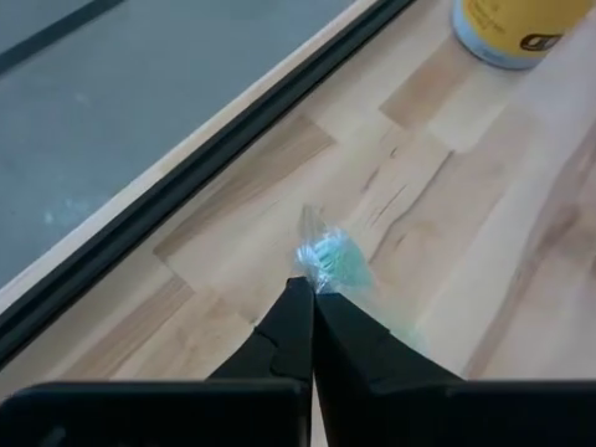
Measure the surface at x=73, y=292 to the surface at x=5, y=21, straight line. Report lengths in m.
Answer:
The Euclidean distance from the surface at x=73, y=292 to the surface at x=5, y=21 measures 1.679 m.
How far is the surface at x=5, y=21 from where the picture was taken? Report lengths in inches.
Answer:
The range from the camera to the surface at x=5, y=21 is 55.5 in.
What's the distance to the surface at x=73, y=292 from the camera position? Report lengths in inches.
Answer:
The depth of the surface at x=73, y=292 is 10.1 in.
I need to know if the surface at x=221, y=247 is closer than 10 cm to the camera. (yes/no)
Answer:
no
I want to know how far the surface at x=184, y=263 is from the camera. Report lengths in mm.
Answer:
The estimated depth of the surface at x=184, y=263 from the camera is 285 mm.
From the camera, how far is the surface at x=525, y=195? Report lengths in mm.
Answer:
The camera sees the surface at x=525, y=195 at a depth of 362 mm.
